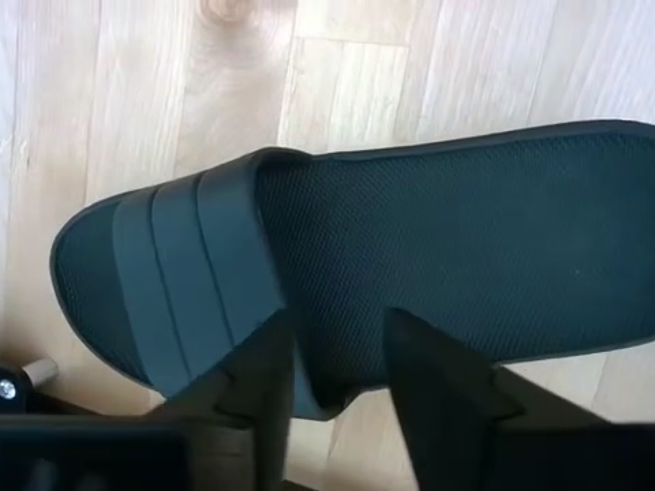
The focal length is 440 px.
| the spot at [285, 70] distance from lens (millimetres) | 179 |
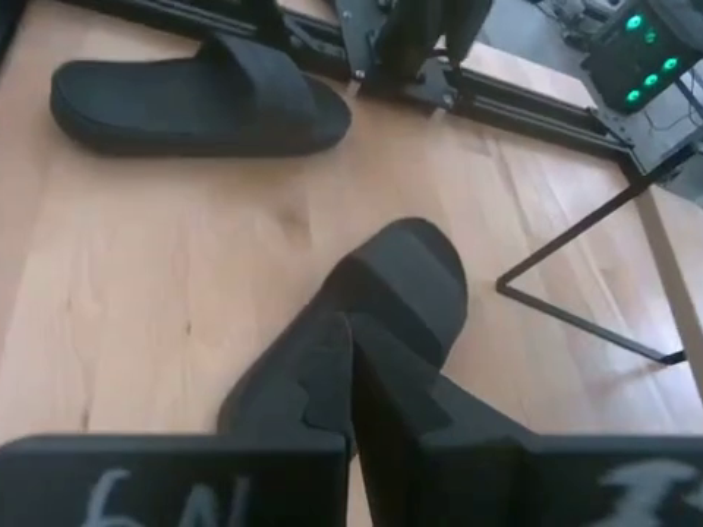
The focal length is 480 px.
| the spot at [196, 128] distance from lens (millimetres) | 336 |
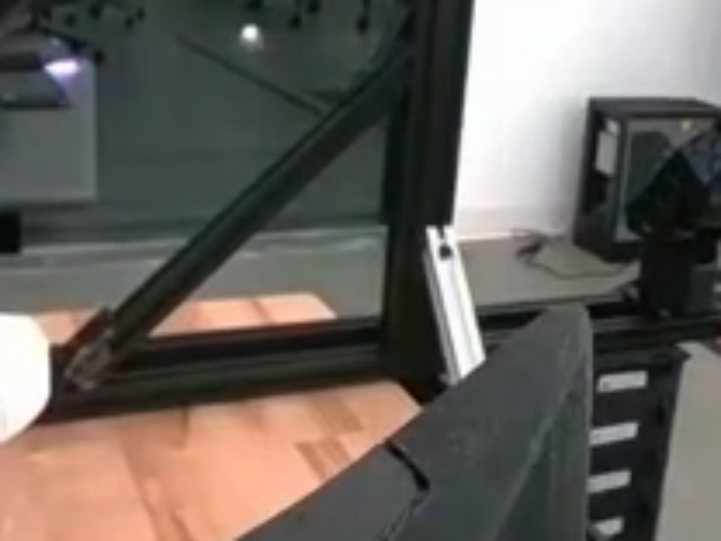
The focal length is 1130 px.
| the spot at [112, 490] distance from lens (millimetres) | 678 |
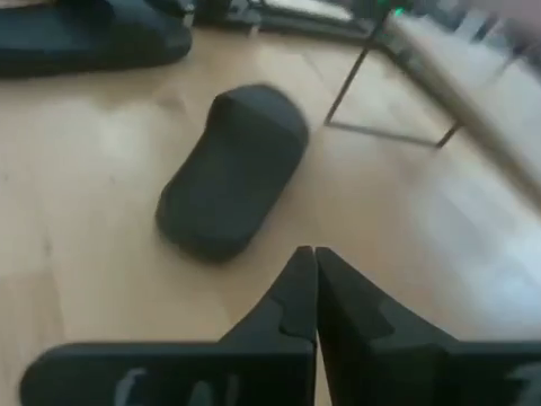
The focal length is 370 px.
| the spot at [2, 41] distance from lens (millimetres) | 316 |
